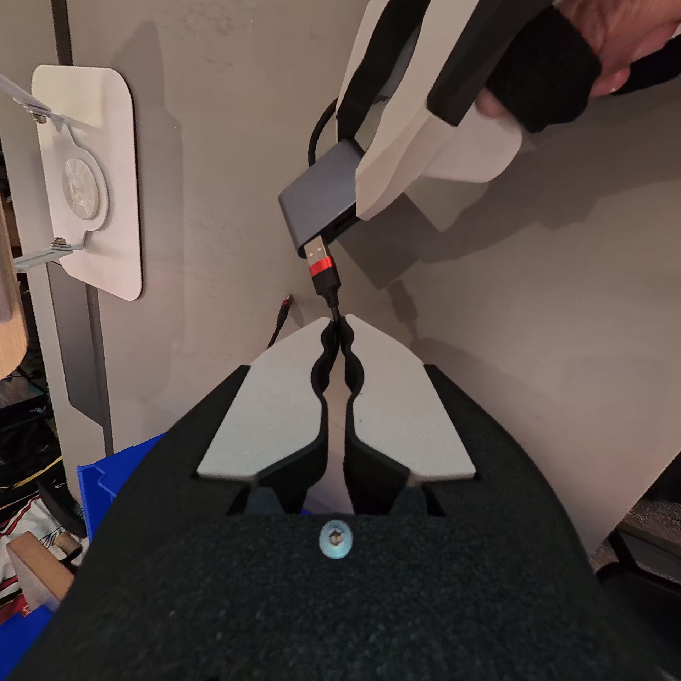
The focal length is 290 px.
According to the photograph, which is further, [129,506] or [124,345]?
[124,345]

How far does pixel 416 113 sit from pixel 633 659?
0.134m

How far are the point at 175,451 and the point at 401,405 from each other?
58 mm

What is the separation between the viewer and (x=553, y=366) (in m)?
0.187

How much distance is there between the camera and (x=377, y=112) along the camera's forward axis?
186 mm

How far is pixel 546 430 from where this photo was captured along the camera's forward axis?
0.199 metres

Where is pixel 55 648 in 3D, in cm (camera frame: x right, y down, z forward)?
(-4.1, 4.4, 4.1)

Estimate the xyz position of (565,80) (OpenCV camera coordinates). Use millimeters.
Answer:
(70, -81, 89)

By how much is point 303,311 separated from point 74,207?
312mm

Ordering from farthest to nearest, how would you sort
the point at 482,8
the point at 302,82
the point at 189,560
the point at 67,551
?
the point at 67,551, the point at 302,82, the point at 482,8, the point at 189,560

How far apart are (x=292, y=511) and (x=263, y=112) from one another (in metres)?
0.378

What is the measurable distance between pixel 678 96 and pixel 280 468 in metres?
0.239

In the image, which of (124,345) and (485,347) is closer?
(485,347)

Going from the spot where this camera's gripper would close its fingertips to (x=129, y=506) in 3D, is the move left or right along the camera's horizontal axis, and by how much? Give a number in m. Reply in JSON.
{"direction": "left", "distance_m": 0.041}

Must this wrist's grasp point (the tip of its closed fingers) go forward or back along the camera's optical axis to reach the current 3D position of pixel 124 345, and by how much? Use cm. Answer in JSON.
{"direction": "forward", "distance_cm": 24.4}

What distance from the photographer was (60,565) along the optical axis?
53.6 cm

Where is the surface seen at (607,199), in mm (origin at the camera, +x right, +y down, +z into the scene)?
(146, -77, 156)

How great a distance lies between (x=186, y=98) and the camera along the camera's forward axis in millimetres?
247

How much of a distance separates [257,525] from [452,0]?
145mm

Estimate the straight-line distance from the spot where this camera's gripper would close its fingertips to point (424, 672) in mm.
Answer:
119

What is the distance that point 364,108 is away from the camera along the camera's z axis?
0.150 meters

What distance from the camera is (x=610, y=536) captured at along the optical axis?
0.648 metres

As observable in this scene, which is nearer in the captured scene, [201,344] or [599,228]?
[599,228]

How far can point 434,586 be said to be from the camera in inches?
1.72

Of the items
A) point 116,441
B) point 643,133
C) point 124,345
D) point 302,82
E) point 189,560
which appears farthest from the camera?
point 116,441

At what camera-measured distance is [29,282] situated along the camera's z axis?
0.448 m

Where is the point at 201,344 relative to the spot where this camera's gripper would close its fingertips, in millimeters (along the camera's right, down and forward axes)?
(-156, 14, 180)
